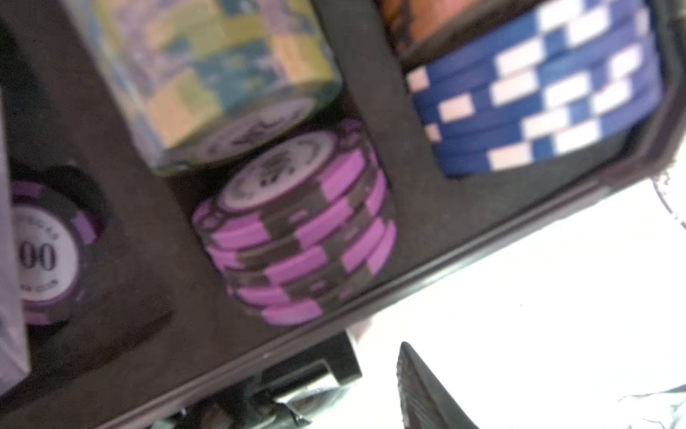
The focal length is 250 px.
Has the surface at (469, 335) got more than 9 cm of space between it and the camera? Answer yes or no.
Yes.
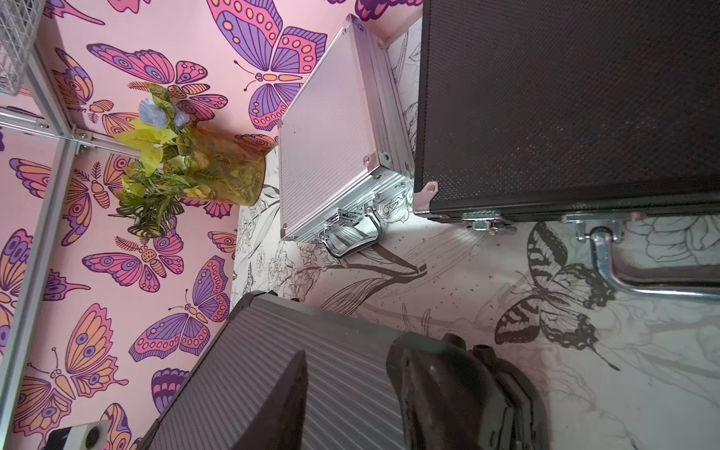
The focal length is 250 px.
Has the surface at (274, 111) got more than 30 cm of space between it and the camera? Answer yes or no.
Yes.
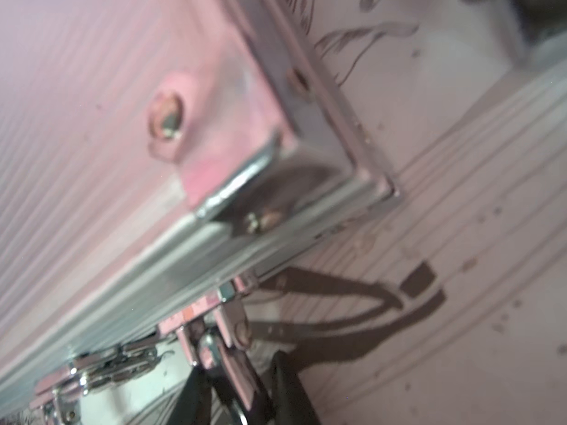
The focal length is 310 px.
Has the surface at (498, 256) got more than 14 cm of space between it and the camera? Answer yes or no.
No.
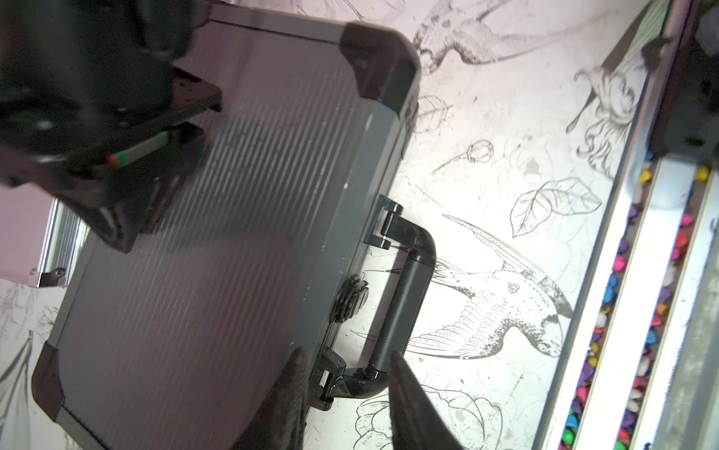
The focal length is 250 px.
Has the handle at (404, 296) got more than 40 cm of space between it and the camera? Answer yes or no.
No.
